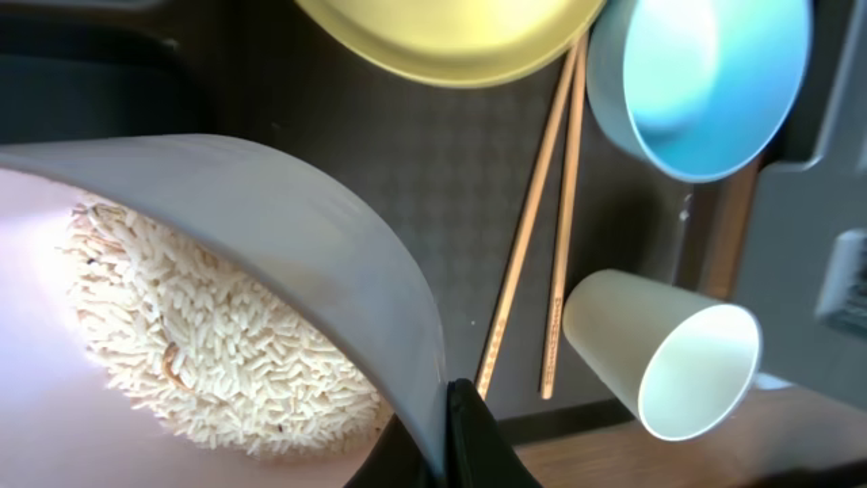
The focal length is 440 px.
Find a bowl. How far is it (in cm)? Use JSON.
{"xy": [696, 61], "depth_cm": 26.3}
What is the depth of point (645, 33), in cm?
24.6
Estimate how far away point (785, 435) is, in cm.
41.7
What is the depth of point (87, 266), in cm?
11.0
